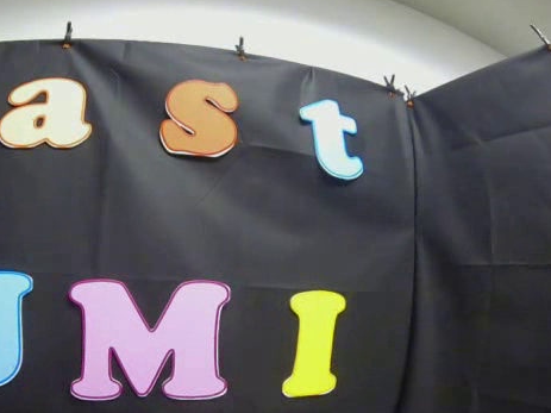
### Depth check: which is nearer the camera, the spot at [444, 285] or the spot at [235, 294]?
the spot at [235, 294]

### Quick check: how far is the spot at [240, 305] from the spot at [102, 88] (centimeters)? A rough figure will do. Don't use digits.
seventy-two centimetres

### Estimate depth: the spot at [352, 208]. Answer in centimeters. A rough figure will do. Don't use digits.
one hundred nine centimetres

